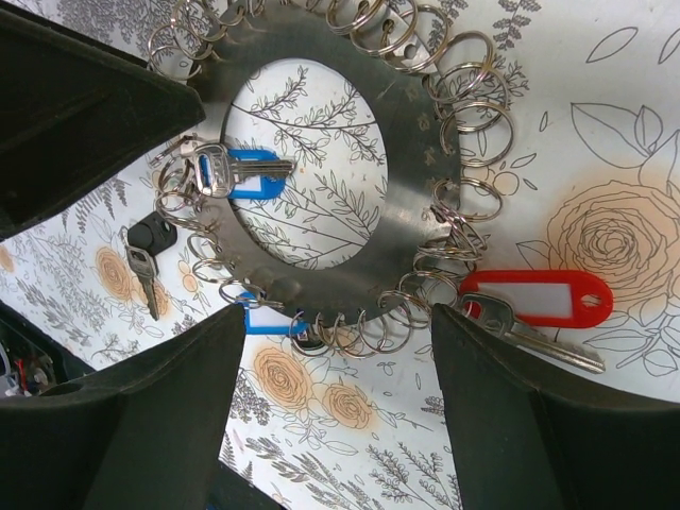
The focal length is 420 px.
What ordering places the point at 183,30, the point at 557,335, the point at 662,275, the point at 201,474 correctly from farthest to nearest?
the point at 183,30 → the point at 557,335 → the point at 662,275 → the point at 201,474

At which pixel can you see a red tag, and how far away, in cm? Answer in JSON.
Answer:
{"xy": [537, 303], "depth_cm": 14.6}

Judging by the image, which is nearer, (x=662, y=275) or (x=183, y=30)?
(x=662, y=275)

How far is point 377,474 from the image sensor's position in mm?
219

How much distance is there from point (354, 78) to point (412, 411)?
145mm

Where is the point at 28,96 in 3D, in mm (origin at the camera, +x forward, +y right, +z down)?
(124, -93, -49)

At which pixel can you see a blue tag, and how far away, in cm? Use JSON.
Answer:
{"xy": [272, 189], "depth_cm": 18.7}

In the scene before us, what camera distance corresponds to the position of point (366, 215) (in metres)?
0.170

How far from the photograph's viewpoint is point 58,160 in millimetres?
135

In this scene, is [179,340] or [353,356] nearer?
[179,340]

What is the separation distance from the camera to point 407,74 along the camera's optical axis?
0.467 ft

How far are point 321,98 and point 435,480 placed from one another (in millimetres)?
181

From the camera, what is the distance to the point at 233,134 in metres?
0.190

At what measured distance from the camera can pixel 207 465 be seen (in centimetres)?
11.0

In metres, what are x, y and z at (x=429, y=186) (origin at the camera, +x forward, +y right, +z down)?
(0.152, 0.032, -0.027)

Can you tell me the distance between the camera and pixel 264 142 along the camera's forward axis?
0.183 meters

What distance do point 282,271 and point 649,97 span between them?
152 millimetres

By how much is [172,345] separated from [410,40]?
120mm

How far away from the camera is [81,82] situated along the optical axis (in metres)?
0.131
